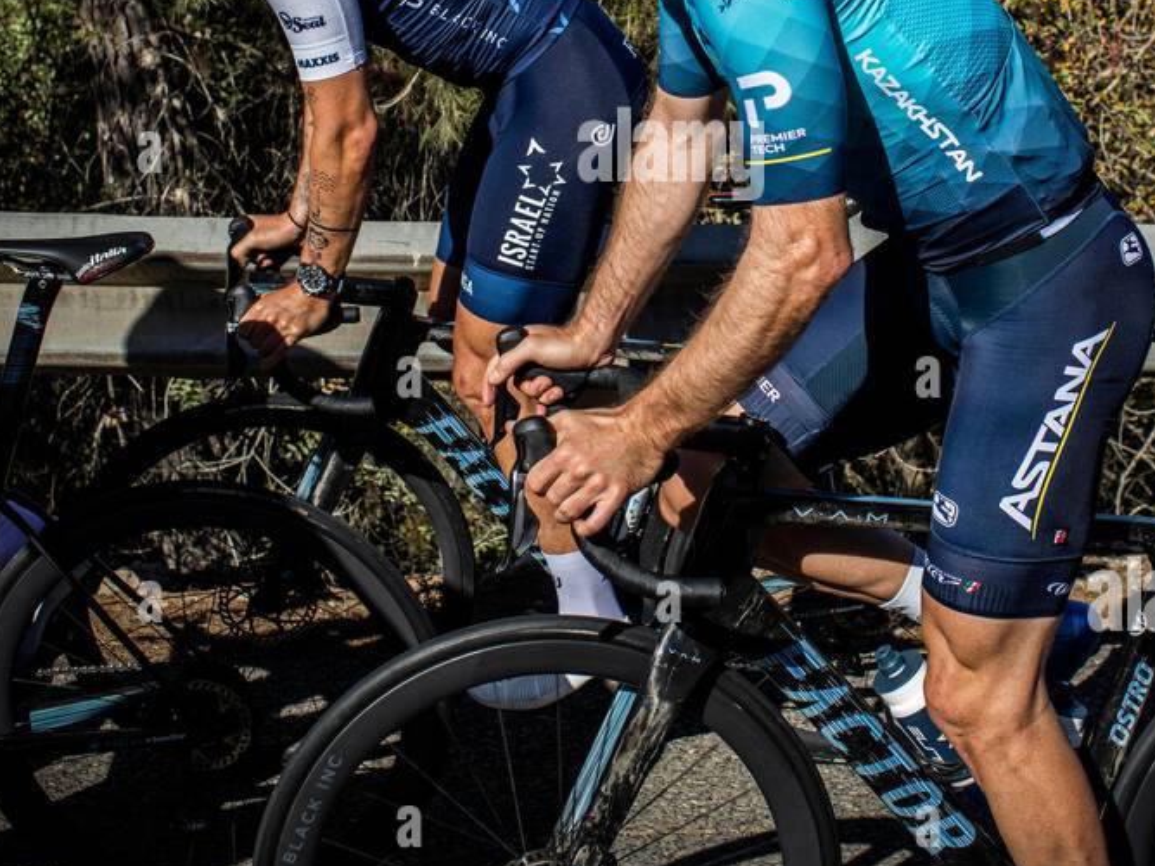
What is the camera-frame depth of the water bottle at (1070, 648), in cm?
323.6
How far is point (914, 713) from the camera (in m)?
3.205
